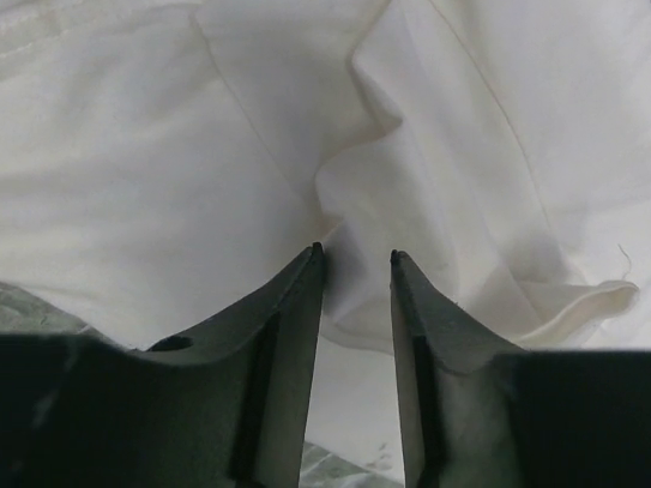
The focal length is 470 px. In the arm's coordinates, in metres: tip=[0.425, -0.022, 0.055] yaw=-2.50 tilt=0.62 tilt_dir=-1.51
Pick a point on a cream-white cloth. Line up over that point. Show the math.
Cream-white cloth: at (444, 86)
Going straight down, the gripper lands at: (338, 234)
Gap right in the image ~ 0.045 m
Gap up in the image ~ 0.048 m
Image right, in the arm's axes = (cos(yaw), sin(yaw)) = (cos(-2.50), sin(-2.50)) = (-0.801, -0.598)
Image up, in the arm's axes = (-sin(yaw), cos(yaw)) = (0.598, -0.801)
Move = gap right * image right + gap up * image up = 0.045 * (-0.801, -0.598) + 0.048 * (0.598, -0.801) = (-0.007, -0.065) m
New position = tip + move = (0.425, -0.022) + (-0.007, -0.065) = (0.418, -0.087) m
Distance to move = sqrt((-0.007)**2 + (-0.065)**2) = 0.065 m
Lined up before moving (within 0.02 m)? 0.065 >= 0.02, so no
